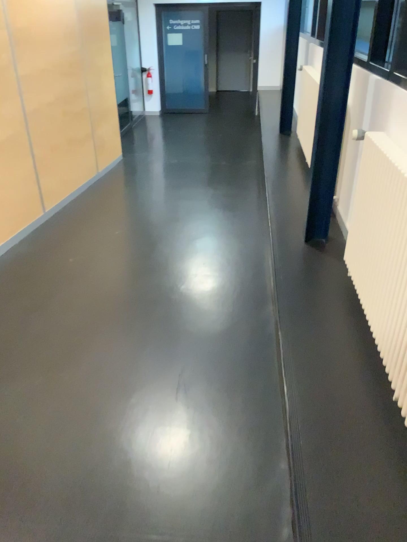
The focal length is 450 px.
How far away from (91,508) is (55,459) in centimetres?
27

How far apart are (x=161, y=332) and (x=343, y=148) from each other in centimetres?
161

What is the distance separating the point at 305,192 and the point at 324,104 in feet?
3.85

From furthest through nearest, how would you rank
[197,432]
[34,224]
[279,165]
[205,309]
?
[279,165], [34,224], [205,309], [197,432]

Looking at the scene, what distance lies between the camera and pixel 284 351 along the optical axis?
7.17ft

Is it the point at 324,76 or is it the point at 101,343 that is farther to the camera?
the point at 324,76

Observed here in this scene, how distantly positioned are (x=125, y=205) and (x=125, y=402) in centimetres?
295

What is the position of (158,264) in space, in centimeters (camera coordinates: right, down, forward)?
(-32, 0, 331)

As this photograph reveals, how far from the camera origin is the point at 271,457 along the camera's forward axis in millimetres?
1686

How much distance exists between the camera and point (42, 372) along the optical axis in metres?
2.18

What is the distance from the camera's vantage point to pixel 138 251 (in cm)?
354

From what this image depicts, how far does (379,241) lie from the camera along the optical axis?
2119 millimetres

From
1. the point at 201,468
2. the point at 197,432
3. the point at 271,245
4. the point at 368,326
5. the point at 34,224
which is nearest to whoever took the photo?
the point at 201,468

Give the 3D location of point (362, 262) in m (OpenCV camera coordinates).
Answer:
(0.79, -0.01, 2.24)

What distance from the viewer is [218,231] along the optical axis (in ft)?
12.8

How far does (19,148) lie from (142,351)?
219cm

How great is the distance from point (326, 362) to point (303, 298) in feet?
1.76

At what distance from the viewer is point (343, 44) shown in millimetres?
2615

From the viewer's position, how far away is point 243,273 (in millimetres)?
3145

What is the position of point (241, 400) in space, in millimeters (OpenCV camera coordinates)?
(171, 591, 1978)

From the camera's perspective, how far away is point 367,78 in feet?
8.55

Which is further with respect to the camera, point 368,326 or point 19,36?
point 19,36

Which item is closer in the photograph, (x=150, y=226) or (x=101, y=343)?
(x=101, y=343)
